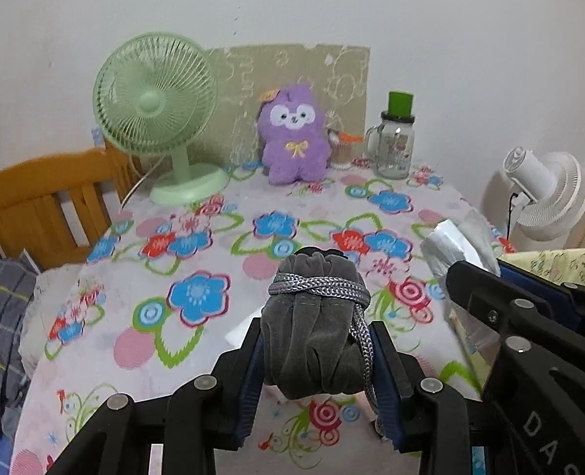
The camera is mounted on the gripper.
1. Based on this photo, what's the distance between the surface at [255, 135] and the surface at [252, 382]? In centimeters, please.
66.0
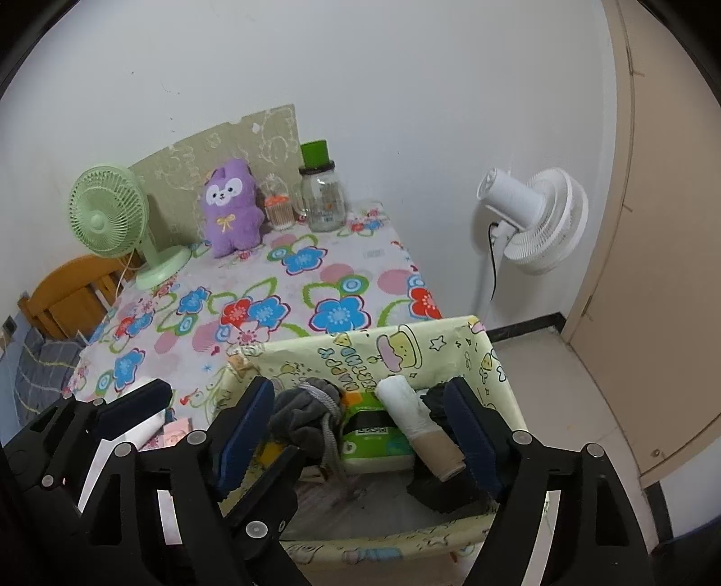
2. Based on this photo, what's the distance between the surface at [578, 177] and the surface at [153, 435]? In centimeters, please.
122.3
